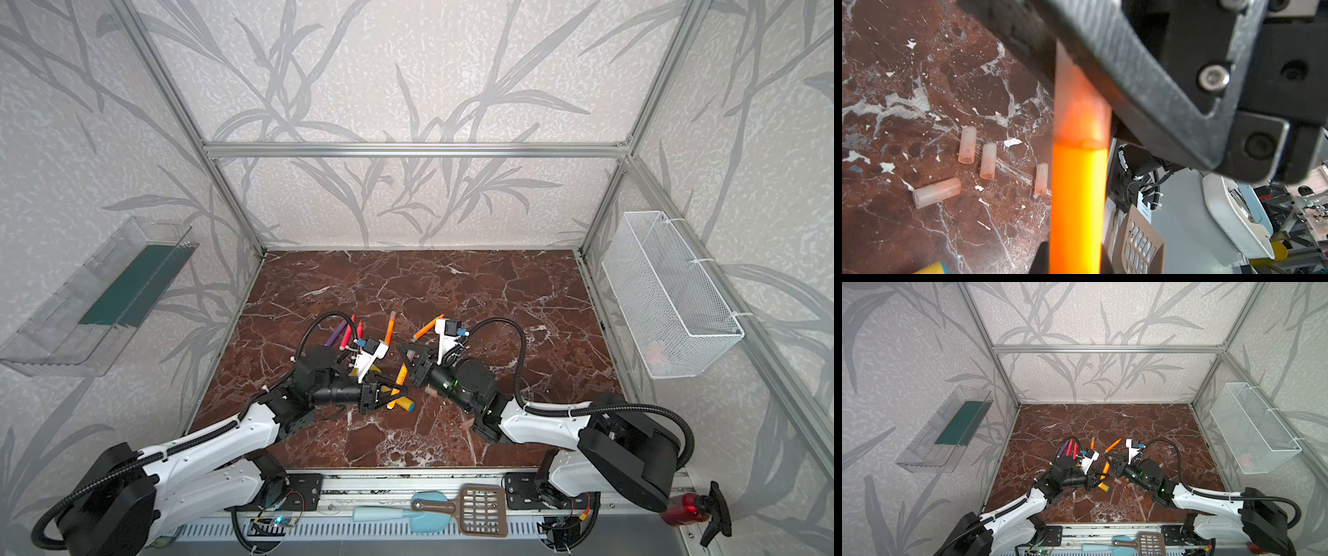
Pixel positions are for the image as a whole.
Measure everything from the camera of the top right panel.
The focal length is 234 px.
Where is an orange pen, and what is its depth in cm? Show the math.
Location: (1077, 220)
Endpoints: (1051, 188), (1105, 190)
Size in the image = sqrt((1105 - 1051)^2 + (190 - 188)^2) = 54 px
True size ≈ 1.5 cm
Depth = focal length * true size / size in the image = 234 * 1.5 / 54 = 6.5 cm
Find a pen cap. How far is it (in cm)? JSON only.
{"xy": [1078, 115], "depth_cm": 5.9}
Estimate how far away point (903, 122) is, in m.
0.227
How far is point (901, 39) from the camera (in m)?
0.267
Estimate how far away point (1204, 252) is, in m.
0.522
